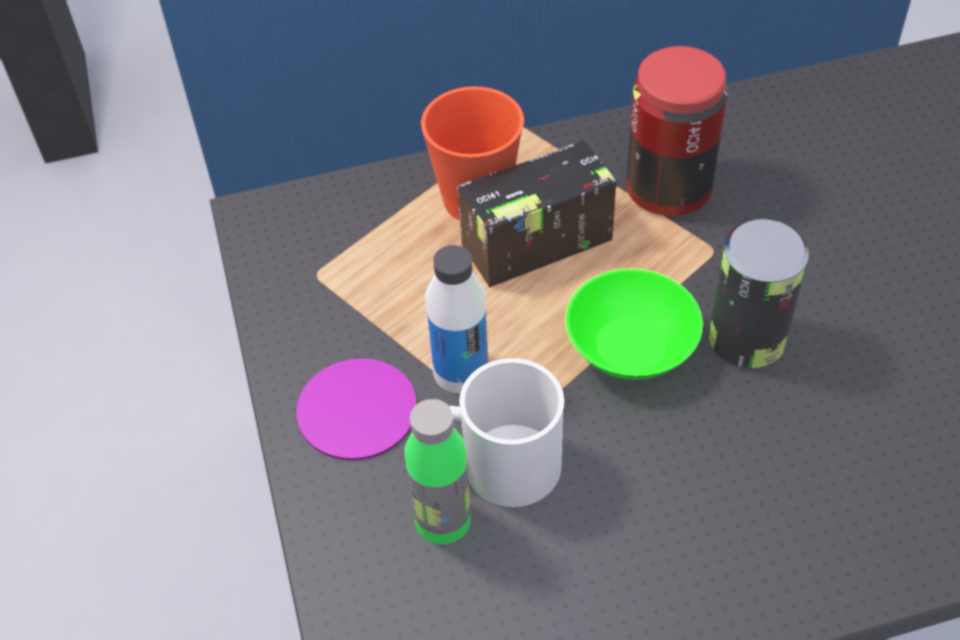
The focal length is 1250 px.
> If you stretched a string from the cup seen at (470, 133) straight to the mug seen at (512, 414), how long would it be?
30.3 cm.
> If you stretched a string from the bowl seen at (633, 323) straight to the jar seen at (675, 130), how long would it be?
17.2 cm.
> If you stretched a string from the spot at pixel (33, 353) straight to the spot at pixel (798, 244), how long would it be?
156.1 cm.
